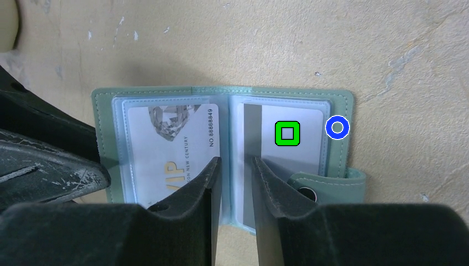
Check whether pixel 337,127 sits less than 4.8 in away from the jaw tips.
yes
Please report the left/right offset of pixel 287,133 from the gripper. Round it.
1 in right
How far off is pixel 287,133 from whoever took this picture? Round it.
5 in
